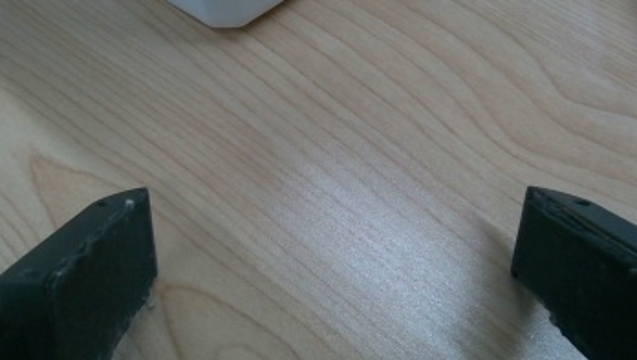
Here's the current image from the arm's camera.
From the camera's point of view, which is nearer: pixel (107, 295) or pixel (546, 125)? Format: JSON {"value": "pixel (107, 295)"}
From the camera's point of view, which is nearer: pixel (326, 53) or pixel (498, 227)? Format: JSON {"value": "pixel (498, 227)"}
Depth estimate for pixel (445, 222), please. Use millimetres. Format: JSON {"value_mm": 108}
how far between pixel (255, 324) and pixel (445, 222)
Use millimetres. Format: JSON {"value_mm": 56}
